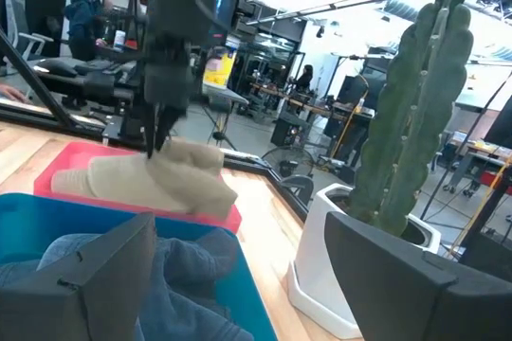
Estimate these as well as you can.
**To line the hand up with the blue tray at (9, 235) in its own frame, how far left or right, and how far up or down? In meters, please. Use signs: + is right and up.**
(-0.228, -0.119)

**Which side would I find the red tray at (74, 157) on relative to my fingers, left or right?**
left

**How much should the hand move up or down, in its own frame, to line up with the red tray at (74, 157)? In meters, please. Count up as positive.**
-0.089

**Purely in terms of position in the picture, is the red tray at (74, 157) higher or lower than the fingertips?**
higher

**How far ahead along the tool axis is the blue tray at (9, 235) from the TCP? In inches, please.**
7.1

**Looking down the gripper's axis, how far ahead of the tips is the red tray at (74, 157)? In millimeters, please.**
350

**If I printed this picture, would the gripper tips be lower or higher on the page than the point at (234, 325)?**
higher

